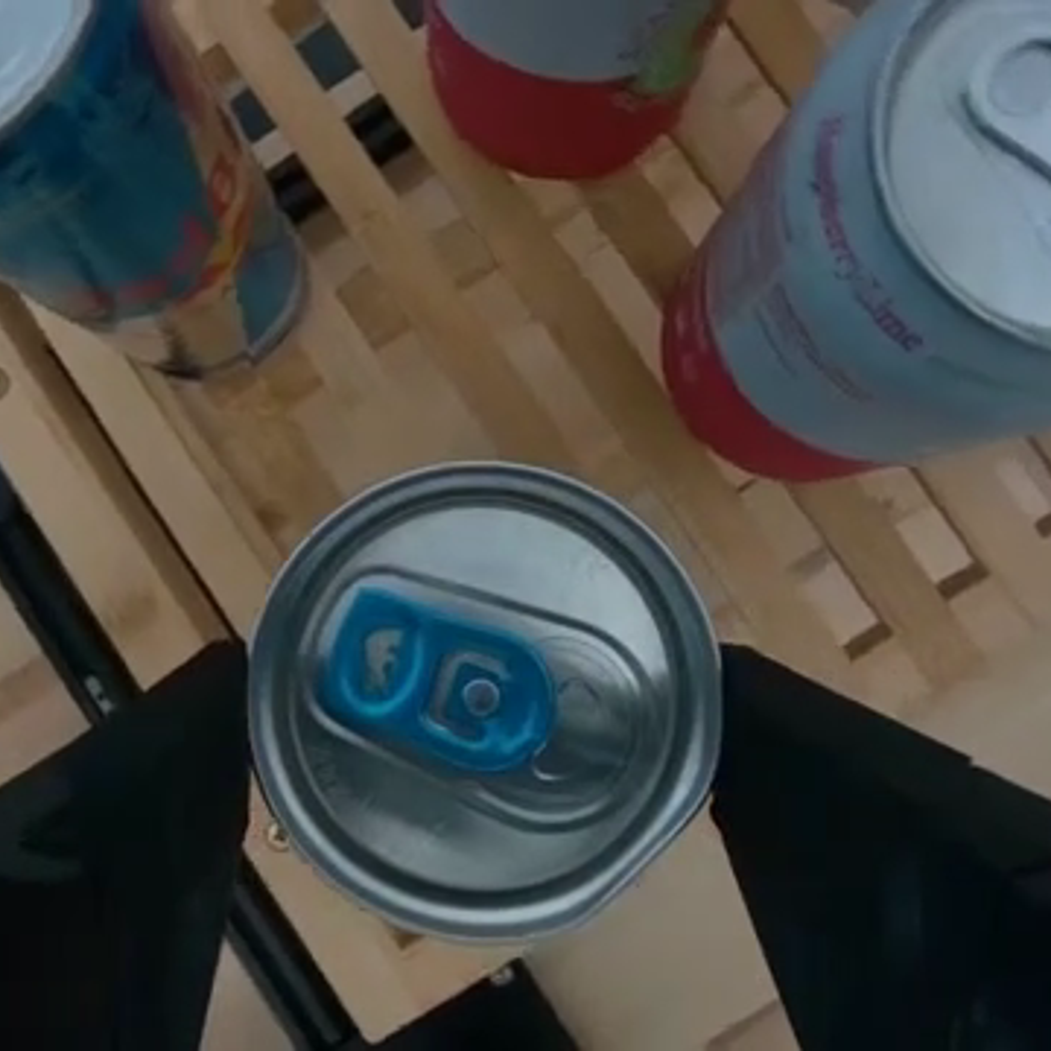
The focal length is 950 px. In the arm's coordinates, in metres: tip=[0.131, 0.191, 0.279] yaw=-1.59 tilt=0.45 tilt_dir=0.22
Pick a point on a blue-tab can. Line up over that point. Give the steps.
Blue-tab can: pixel (486, 696)
Where the gripper would land: (499, 699)
Gap right in the image ≈ -0.001 m
Gap up in the image ≈ 0.001 m
Image right, in the arm's axes = (cos(yaw), sin(yaw)) = (cos(-1.59), sin(-1.59)) = (-0.019, -1.000)
Image up, in the arm's axes = (-sin(yaw), cos(yaw)) = (1.000, -0.019)
Move = gap right * image right + gap up * image up = -0.001 * (-0.019, -1.000) + 0.001 * (1.000, -0.019) = (0.001, 0.001) m
New position = tip + move = (0.131, 0.191) + (0.001, 0.001) = (0.132, 0.192) m
Length of the move = sqrt(0.001^2 + 0.001^2) = 0.001 m
Lined up before the move (within 0.02 m)? 0.001 < 0.02, so yes
